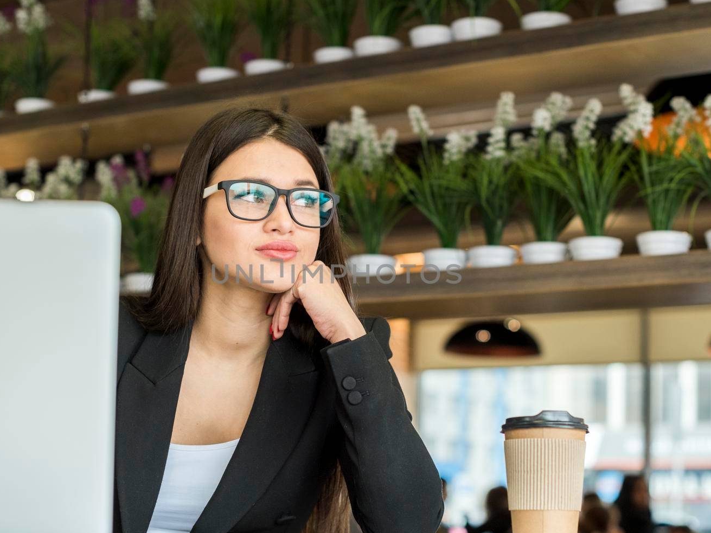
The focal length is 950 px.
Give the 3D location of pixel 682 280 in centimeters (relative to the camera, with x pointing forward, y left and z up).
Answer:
(268, -92, -4)

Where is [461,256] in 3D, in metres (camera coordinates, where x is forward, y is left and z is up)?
(3.07, -0.34, 0.03)

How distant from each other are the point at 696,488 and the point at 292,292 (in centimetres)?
888

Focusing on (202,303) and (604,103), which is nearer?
(202,303)

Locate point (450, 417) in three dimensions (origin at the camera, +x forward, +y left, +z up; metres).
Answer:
(10.60, -1.07, -1.69)

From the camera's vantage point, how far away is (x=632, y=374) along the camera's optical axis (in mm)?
9731

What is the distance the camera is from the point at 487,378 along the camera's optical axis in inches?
412

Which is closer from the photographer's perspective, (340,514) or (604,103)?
(340,514)

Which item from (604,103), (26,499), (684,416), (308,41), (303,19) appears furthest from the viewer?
(684,416)

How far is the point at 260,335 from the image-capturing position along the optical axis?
1.70 m

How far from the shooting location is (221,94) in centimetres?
339

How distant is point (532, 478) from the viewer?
1158 mm

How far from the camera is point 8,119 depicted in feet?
12.7

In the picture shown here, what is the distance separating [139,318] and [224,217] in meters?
0.24

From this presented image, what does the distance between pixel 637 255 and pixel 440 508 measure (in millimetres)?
1562

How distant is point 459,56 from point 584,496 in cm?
389

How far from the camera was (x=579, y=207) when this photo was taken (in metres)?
2.89

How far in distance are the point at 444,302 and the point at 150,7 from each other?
1.70 meters

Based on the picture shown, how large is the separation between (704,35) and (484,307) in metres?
1.07

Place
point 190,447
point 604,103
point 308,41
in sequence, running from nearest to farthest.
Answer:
1. point 190,447
2. point 604,103
3. point 308,41

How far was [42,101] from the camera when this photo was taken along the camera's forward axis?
390 cm

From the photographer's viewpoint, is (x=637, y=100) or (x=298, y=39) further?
(x=298, y=39)

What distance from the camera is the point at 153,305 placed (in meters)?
1.71
